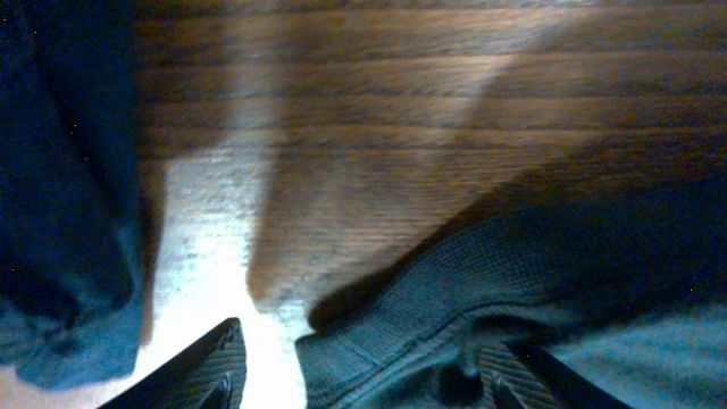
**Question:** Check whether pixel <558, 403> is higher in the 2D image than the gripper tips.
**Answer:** No.

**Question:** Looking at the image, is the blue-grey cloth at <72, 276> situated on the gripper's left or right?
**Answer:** I'd say left.

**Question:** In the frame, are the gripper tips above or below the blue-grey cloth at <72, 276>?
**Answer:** In the frame, the gripper tips are below the blue-grey cloth at <72, 276>.

